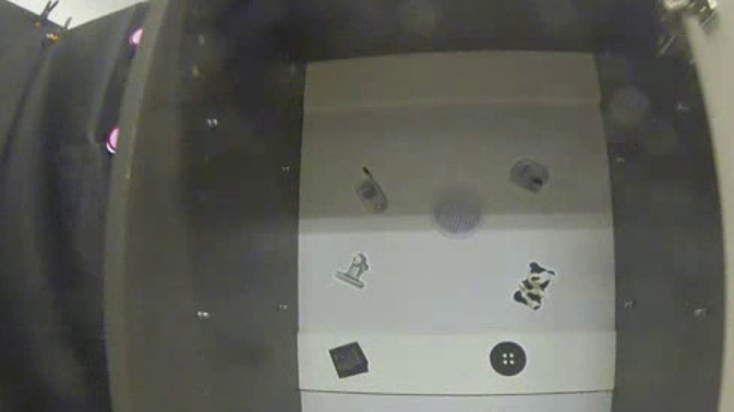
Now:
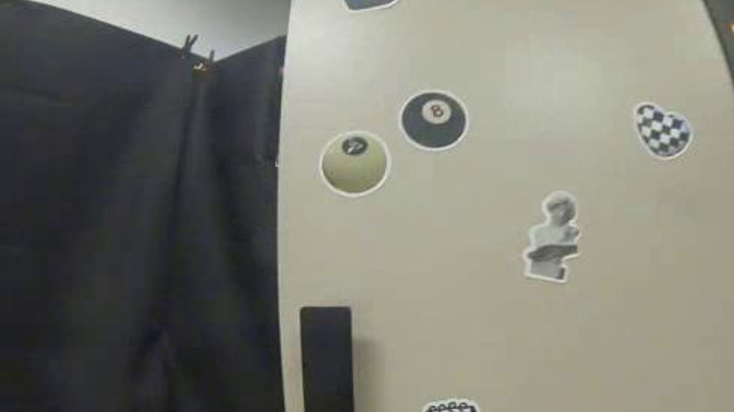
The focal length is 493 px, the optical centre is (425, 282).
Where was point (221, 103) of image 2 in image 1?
[63, 76]
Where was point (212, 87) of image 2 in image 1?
[58, 59]
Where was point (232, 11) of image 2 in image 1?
out of view
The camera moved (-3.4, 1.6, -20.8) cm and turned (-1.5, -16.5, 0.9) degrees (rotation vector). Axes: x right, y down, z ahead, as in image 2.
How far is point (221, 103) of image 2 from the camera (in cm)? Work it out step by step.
Same point in image 1: (63, 76)
Lens distortion: too large to triangulate
Estimated depth ≈ 111.4 cm
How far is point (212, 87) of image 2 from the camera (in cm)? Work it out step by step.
Same point in image 1: (58, 59)
Lens distortion: too large to triangulate
Estimated depth ≈ 113.8 cm
